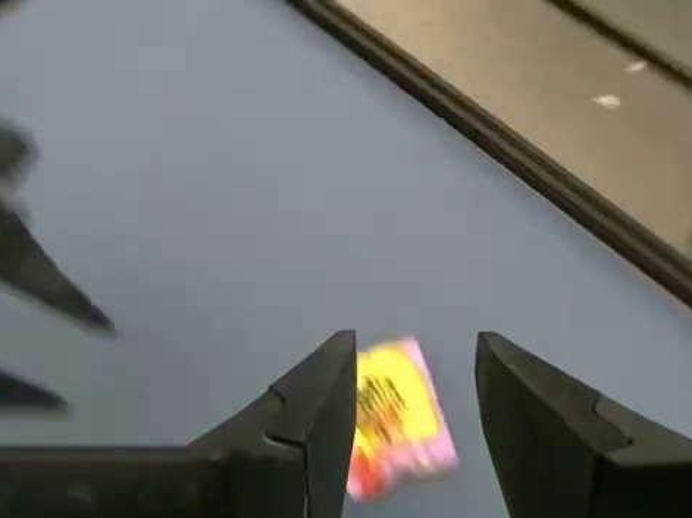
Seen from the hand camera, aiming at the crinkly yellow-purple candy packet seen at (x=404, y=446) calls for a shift down.
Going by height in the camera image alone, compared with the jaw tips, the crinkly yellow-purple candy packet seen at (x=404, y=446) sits lower.
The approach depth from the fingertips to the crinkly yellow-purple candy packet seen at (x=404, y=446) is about 152 millimeters.
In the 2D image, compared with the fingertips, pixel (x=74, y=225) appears higher.
